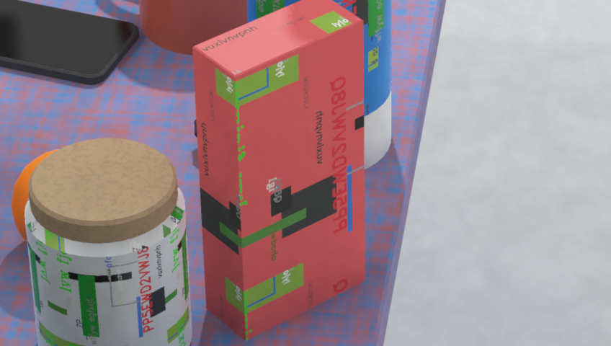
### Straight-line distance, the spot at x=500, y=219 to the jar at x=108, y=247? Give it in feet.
5.3 ft

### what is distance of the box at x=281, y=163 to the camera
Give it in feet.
4.5 ft

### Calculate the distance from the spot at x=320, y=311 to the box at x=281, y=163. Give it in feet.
0.4 ft

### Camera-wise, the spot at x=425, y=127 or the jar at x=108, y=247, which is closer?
the jar at x=108, y=247

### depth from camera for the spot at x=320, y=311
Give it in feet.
4.8 ft

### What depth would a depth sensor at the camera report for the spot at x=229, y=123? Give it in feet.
4.4 ft

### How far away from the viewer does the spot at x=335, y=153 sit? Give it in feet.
4.6 ft

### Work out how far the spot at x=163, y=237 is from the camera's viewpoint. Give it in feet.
4.4 ft

